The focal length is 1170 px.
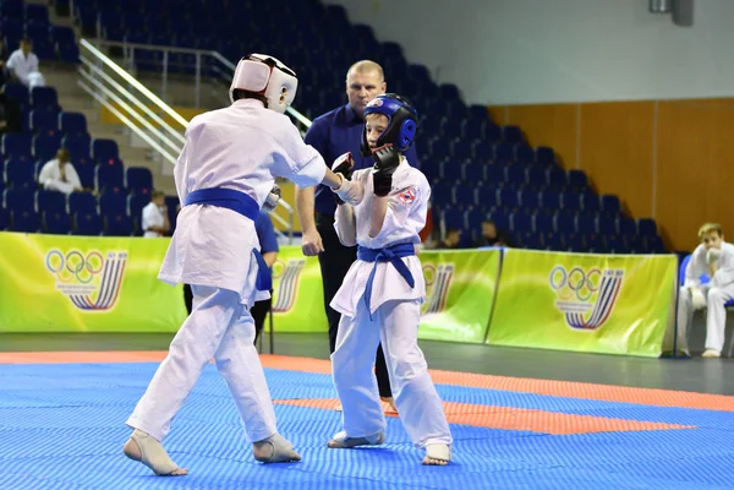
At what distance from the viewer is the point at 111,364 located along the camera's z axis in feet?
30.9

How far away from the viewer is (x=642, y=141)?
835 inches

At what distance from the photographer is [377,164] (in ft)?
15.5

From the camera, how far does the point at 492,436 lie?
559 cm

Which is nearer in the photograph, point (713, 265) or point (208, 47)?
point (713, 265)

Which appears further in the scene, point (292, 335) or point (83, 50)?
point (83, 50)

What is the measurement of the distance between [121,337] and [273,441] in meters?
8.53

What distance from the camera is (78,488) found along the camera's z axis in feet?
13.1

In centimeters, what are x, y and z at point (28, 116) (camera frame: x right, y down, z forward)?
(-474, -179, 1639)

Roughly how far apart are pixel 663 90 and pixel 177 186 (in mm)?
17242

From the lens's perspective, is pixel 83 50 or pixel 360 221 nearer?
pixel 360 221

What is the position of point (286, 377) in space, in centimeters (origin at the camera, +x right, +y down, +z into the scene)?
(-59, 97, 858)

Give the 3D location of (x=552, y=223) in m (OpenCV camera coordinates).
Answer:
(3.13, -0.36, 19.75)

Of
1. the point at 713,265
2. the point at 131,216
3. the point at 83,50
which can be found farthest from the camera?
the point at 83,50

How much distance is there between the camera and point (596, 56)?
2144 cm

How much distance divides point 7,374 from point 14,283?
4811mm

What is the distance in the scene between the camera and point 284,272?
14336 mm

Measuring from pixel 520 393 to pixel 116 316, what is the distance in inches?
277

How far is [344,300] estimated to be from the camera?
5.12m

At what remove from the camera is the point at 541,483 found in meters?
4.29

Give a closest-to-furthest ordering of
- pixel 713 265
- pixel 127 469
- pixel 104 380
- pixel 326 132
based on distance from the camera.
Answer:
1. pixel 127 469
2. pixel 326 132
3. pixel 104 380
4. pixel 713 265

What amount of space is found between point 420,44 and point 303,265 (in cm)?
1056

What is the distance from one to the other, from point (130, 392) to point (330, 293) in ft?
5.67
